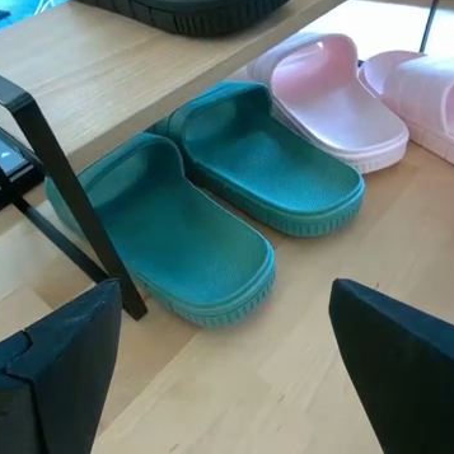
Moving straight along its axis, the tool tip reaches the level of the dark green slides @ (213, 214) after 20.6 cm.
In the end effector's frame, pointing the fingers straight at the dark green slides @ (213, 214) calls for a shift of 1.5 cm to the right and 4.3 cm down.
